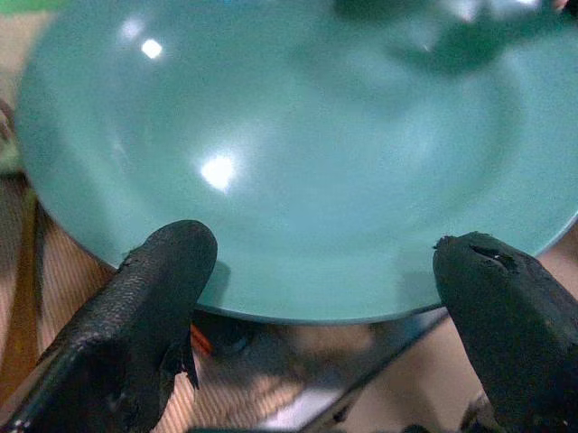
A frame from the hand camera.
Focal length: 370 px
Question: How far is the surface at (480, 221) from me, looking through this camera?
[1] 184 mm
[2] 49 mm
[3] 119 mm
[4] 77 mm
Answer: [3]

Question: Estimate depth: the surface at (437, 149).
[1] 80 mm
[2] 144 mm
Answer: [2]

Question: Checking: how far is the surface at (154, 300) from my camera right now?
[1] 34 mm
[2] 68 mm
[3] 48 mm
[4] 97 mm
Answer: [2]

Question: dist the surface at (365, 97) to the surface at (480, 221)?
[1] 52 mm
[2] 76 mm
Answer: [2]

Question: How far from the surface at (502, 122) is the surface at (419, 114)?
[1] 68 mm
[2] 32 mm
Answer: [2]

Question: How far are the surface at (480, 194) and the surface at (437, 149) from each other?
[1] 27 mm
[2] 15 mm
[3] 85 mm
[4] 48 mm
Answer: [1]

